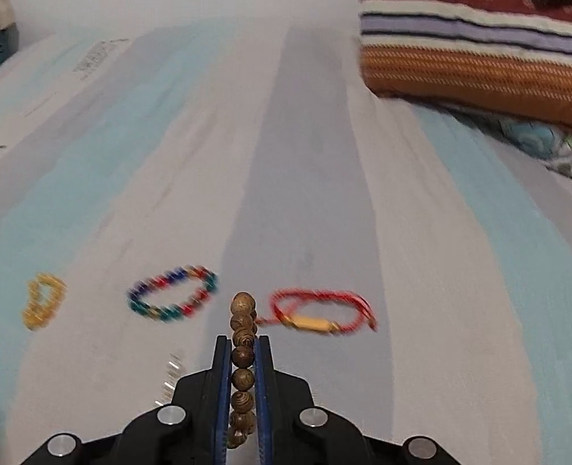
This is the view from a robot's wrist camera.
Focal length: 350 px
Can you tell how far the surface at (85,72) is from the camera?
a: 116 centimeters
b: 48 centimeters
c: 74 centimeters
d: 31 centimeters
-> c
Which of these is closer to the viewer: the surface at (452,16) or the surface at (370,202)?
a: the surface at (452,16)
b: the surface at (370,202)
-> b
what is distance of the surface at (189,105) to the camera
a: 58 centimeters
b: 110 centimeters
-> a
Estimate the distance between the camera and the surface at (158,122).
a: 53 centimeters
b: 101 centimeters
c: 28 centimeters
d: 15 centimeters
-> a
